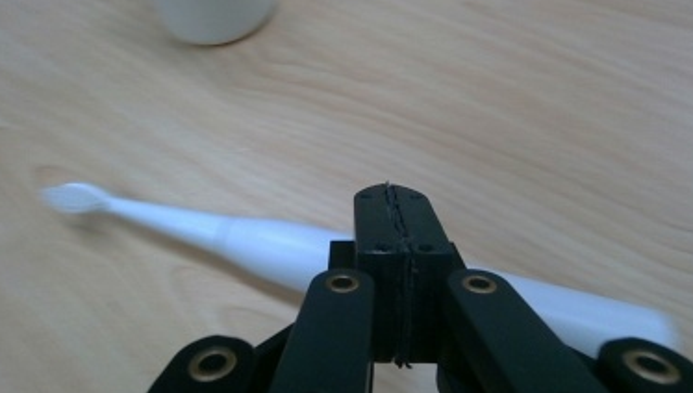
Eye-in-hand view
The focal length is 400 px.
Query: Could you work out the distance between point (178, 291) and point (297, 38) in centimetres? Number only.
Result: 15.9
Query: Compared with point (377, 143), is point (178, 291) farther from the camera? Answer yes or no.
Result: no
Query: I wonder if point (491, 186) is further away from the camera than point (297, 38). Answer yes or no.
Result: no
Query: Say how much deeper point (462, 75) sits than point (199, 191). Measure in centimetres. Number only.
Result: 3.0
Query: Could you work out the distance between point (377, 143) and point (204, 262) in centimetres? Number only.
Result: 9.3
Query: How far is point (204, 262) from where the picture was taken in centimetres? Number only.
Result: 16.5
